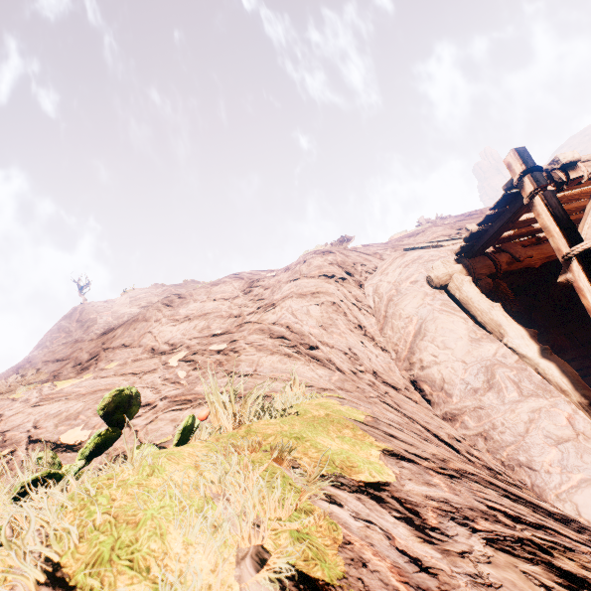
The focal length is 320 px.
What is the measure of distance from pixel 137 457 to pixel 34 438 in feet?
14.1

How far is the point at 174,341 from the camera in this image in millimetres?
7625

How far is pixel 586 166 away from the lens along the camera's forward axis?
4.10 m

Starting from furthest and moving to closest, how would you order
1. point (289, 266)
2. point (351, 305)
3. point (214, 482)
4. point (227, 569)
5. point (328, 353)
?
point (289, 266) > point (351, 305) > point (328, 353) > point (214, 482) > point (227, 569)

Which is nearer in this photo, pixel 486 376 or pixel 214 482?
pixel 214 482

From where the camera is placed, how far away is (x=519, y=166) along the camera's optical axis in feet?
13.6

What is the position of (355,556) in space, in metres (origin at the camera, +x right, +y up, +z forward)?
(0.17, -0.73, 0.86)

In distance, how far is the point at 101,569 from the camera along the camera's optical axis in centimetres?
66

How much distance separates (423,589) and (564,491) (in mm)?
3764

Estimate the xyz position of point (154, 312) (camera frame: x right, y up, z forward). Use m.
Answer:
(-4.18, -0.53, 9.50)

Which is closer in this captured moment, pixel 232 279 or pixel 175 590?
pixel 175 590

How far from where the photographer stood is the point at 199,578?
2.21ft

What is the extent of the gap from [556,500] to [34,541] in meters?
4.47

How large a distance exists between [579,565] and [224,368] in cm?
429

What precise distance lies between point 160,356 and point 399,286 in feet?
16.5

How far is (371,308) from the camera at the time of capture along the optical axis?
6.62m

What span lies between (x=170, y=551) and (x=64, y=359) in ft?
36.0

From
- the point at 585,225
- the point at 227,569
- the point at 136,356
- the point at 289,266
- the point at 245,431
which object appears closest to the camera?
the point at 227,569

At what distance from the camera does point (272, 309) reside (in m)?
7.10

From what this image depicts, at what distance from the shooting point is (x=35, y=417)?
15.6ft

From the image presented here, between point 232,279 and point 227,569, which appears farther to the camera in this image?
point 232,279

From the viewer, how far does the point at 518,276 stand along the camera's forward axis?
7.81 m

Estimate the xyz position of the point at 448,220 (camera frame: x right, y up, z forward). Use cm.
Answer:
(551, 268, 1139)
